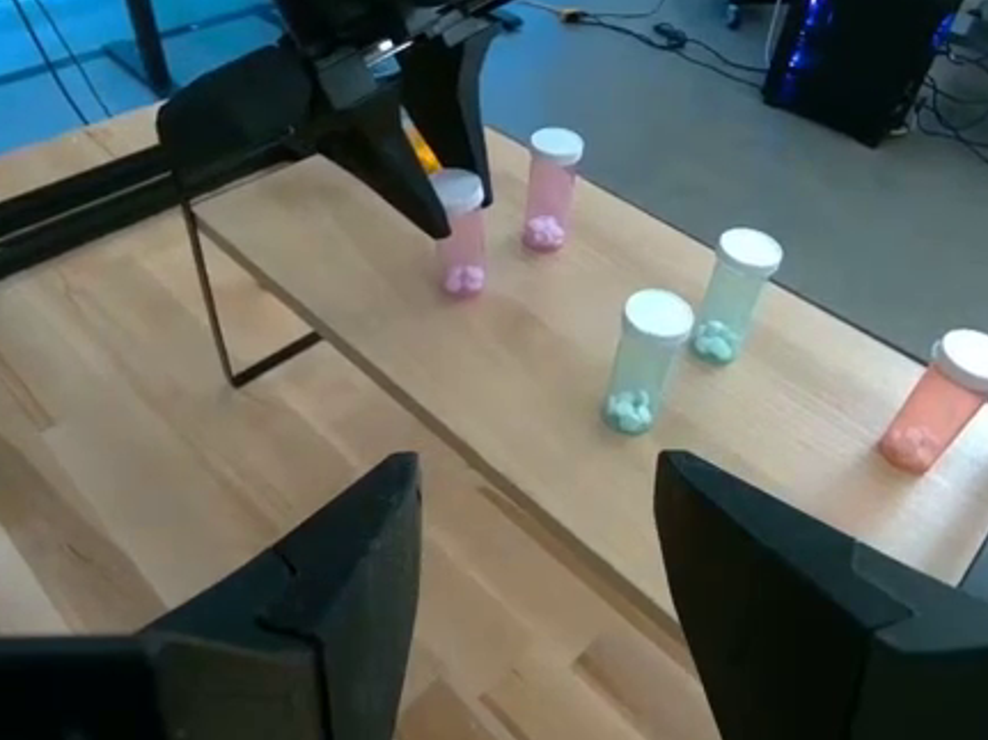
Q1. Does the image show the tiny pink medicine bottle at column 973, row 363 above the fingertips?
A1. yes

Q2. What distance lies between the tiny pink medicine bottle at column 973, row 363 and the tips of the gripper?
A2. about 24.0 centimeters

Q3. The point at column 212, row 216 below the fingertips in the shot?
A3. no

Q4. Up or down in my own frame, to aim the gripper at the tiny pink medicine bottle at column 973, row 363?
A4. down

